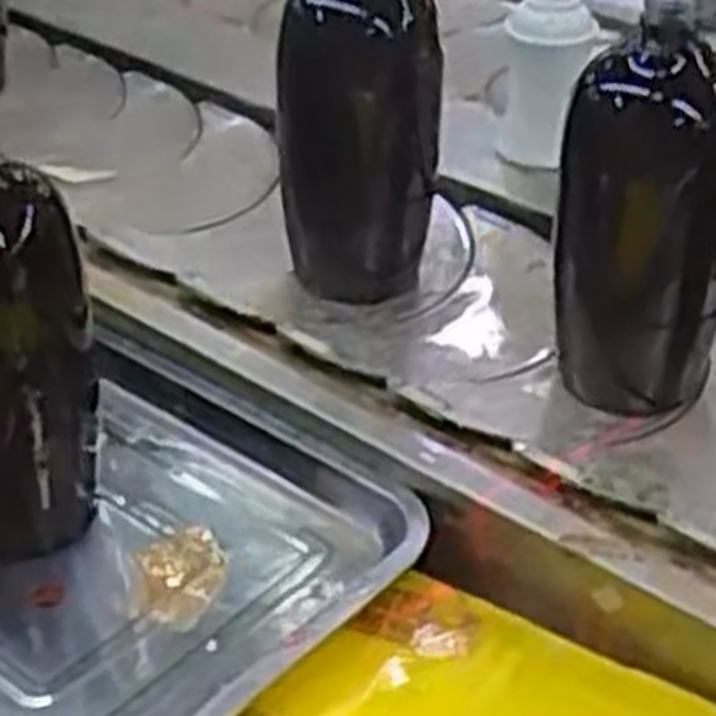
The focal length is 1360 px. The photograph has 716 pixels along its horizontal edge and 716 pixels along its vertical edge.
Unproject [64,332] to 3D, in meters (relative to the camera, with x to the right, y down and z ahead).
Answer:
(-0.155, -0.014, 0.718)

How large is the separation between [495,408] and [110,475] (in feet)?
0.64

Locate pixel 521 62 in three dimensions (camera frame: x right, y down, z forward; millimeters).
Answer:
(106, -191, 871)

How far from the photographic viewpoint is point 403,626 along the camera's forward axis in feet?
1.94

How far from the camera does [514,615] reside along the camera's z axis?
23.54 inches

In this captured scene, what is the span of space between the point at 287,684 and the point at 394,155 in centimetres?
31.9

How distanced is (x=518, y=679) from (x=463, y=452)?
0.13 meters

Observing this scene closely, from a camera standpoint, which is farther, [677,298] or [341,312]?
[341,312]

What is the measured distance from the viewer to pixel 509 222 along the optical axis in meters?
0.83

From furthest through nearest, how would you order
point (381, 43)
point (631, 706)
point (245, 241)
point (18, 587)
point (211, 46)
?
point (211, 46), point (245, 241), point (381, 43), point (18, 587), point (631, 706)

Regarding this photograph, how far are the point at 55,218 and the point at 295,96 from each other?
0.23 meters

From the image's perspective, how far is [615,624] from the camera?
0.58 metres

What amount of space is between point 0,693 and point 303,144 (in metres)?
0.35

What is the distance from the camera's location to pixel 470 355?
72.0 cm

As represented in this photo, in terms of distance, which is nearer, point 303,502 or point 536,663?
point 536,663

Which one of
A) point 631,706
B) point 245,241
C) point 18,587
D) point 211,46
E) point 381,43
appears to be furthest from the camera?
point 211,46

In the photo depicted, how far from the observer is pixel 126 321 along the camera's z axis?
73.2 centimetres

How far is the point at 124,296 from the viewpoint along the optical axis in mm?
759

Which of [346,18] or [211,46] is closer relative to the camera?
[346,18]

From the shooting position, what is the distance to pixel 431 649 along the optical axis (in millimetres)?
583

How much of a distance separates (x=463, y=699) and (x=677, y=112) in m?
0.27

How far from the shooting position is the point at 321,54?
72.9cm

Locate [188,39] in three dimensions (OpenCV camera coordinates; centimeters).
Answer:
(-13.2, -24.9, 105.6)
